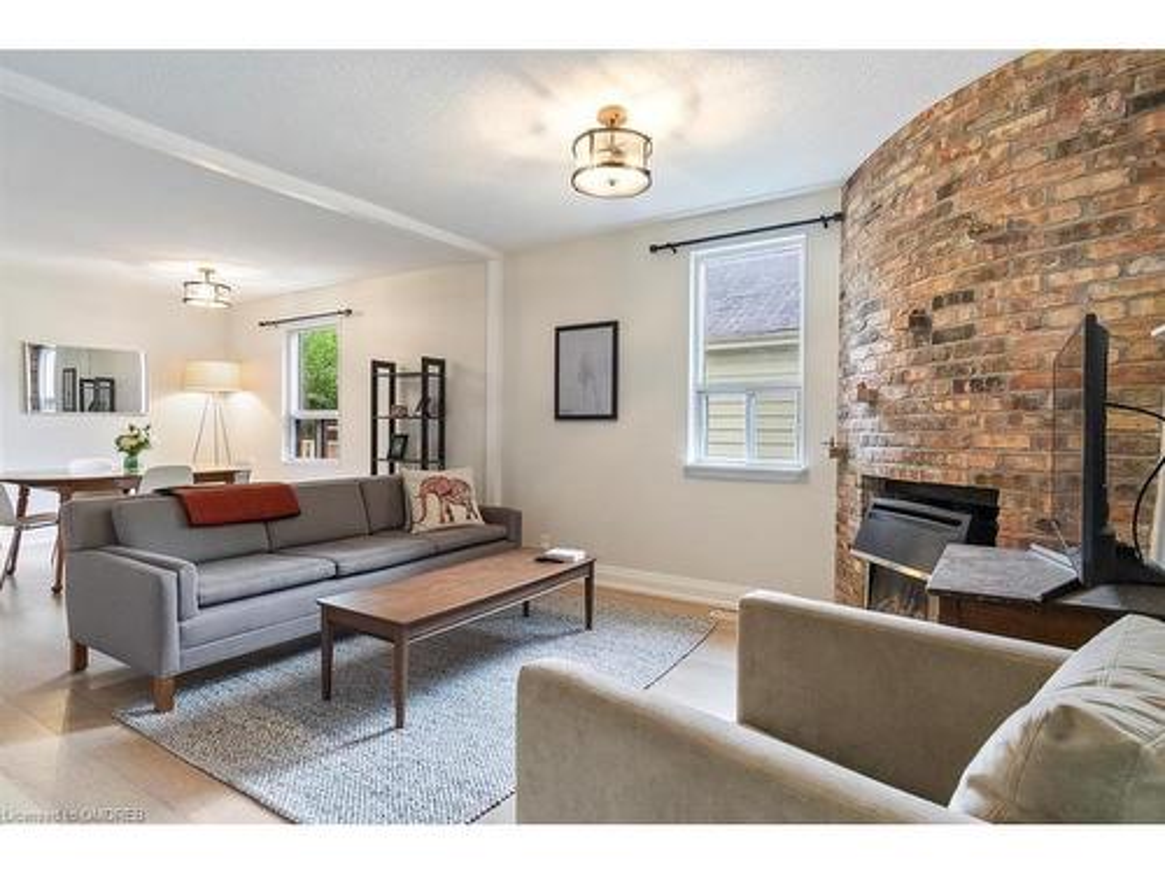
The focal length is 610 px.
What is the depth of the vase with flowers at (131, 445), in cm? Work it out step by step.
Edge pixels: (133, 422), (133, 473)
Real span ≈ 36.5 cm
Apparent span = 473 - 422 = 51 px
Depth = focal length × real span / apparent span = 610 × 36.5 / 51 = 436.6 cm
